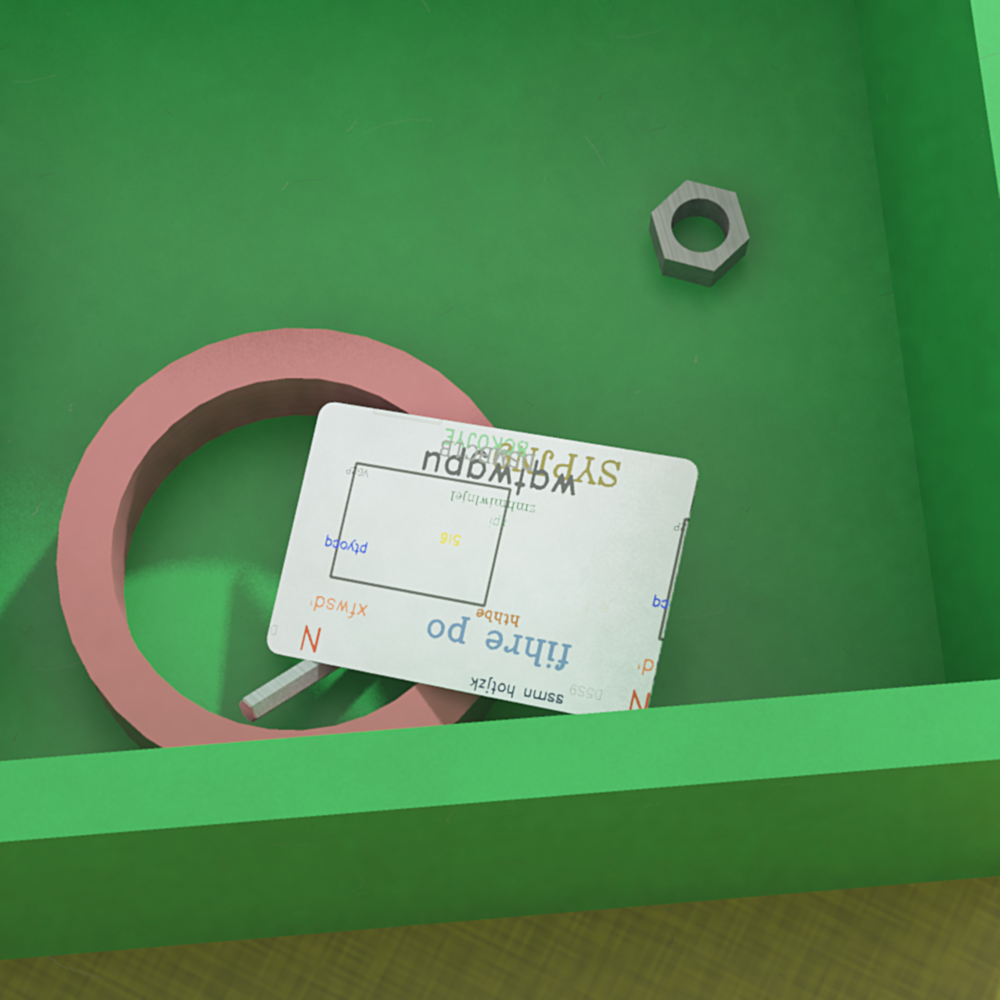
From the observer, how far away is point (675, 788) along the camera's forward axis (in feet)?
1.677

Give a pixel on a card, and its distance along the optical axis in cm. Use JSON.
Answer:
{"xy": [484, 559], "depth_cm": 60.9}

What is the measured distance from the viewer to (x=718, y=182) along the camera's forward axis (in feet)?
2.197

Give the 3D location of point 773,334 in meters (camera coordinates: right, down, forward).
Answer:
(0.060, -0.036, 0.659)

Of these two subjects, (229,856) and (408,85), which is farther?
(408,85)

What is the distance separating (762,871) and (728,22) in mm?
202

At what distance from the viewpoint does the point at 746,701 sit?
1.685ft

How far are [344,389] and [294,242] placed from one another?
0.158 ft

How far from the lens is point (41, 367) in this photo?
655mm

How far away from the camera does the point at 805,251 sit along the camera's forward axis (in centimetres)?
66.5

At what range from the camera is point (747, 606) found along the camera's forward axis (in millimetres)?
640

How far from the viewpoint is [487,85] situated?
676 mm

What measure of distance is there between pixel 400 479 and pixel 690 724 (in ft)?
0.416

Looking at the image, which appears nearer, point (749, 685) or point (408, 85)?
point (749, 685)

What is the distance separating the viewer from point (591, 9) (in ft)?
2.238

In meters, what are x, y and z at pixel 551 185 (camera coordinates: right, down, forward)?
(0.012, -0.070, 0.669)

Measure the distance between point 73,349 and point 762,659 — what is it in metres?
0.165

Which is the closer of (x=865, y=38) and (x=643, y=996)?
(x=643, y=996)
